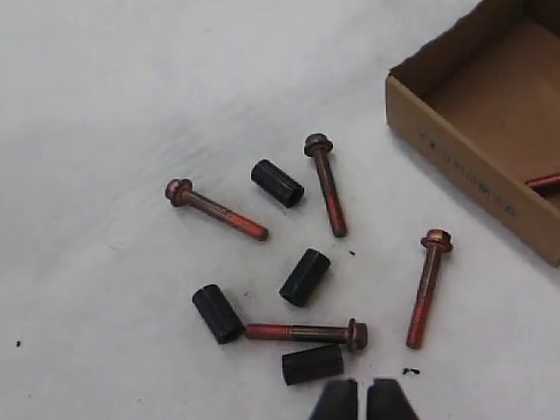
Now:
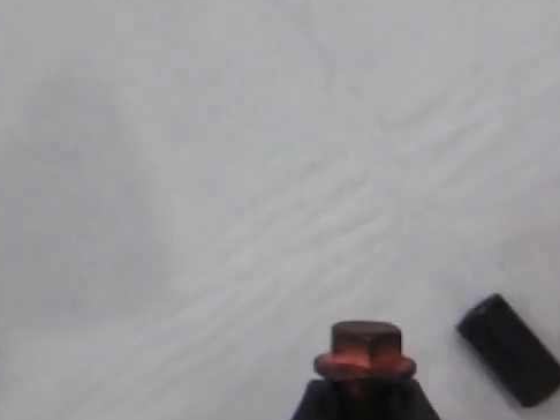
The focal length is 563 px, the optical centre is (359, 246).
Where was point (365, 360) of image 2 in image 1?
moved
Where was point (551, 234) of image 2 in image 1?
[292, 136]
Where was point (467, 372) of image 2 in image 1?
[261, 201]
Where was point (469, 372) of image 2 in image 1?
[262, 201]
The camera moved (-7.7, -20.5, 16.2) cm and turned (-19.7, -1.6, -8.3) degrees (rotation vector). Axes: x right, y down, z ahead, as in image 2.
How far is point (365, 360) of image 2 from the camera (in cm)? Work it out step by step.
Match in image 1: it moved, so can't triangulate
Estimated depth ≈ 10.2 cm
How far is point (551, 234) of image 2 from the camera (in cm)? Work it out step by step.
Match in image 1: (292, 136)
Lens distortion: small
Corrected for the turn = (292, 136) rotated by (19.7, 1.6, 8.3) degrees = (334, -97)
Disparity in y = -97 − 234 = -331 px
Pixels from centre = -97 − 246 = -343 px
Depth = (focal length × move down − pixels from centre × move ahead) ÷ disparity = (563 × (-20.5) − (-343) × 16.2) ÷ (-331) = (-11541.5 − (-5556.6)) ÷ (-331) = -5984.9 ÷ (-331) = 18.1 cm
